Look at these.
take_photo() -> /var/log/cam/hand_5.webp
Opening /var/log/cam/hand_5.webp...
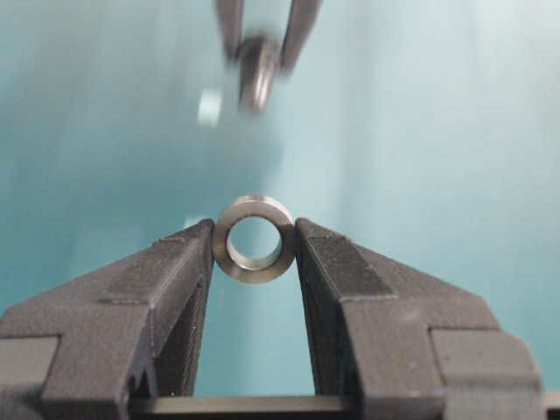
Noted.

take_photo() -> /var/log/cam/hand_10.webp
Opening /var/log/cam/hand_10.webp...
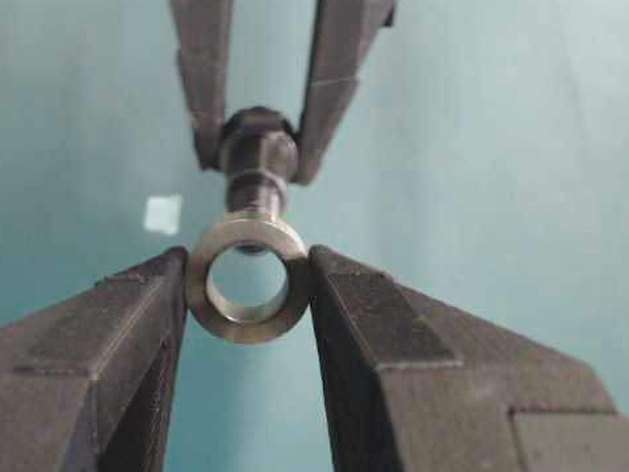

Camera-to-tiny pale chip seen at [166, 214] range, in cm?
30.8 cm.
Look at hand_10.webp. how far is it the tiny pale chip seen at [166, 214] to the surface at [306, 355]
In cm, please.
7.4 cm.
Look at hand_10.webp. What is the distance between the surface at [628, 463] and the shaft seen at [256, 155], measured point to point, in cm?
13.7 cm.
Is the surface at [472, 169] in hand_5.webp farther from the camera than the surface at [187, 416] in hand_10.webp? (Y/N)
Y.
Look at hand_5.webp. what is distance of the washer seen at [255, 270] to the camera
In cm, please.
16.2 cm.
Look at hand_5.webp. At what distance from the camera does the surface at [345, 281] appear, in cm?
9.4 cm.
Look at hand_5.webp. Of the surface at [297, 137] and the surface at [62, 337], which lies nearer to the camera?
The surface at [62, 337].
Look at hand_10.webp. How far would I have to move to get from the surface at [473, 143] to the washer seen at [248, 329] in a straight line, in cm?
23.7 cm.
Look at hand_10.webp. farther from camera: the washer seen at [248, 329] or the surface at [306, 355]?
The surface at [306, 355].
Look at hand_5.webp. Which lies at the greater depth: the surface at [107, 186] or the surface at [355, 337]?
The surface at [107, 186].
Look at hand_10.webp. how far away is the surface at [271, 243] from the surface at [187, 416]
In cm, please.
12.3 cm.
